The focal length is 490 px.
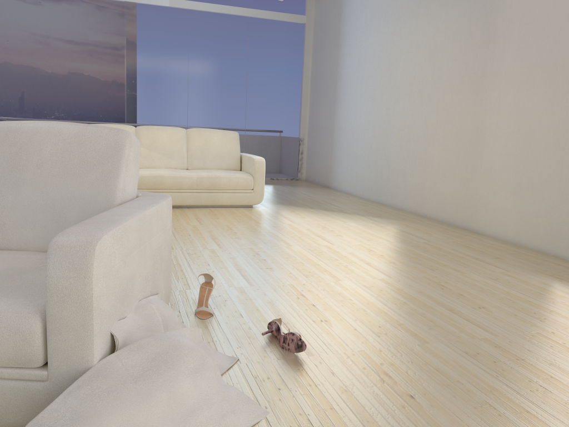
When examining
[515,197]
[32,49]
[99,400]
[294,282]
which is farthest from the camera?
[32,49]

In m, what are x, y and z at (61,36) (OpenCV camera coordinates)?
(-5.66, -4.48, 12.51)

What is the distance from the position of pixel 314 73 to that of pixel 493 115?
4563mm

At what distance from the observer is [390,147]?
6.19 m

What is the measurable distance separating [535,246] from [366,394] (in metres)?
2.99

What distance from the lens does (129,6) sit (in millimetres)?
7673

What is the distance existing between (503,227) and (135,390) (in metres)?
3.90

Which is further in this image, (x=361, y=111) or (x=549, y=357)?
(x=361, y=111)

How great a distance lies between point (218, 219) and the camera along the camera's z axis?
4.76 meters

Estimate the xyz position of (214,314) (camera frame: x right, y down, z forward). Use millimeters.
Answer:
(-328, 475, 2320)

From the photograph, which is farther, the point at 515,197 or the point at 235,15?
the point at 235,15

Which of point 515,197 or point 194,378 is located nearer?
point 194,378

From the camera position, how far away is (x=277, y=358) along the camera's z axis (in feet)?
6.22

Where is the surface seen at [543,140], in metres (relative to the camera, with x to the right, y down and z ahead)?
(2.08, -0.58, 3.95)

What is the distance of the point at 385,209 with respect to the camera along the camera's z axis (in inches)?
234

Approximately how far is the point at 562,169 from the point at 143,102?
6.26 meters

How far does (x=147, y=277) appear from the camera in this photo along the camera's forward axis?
5.61 ft

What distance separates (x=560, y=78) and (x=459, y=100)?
47.3 inches

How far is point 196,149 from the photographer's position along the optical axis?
5814mm

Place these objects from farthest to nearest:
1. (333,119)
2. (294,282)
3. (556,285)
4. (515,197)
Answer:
(333,119) → (515,197) → (556,285) → (294,282)

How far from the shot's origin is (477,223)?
470 centimetres

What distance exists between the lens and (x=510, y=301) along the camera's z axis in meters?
2.72

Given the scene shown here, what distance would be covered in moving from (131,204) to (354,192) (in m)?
5.59
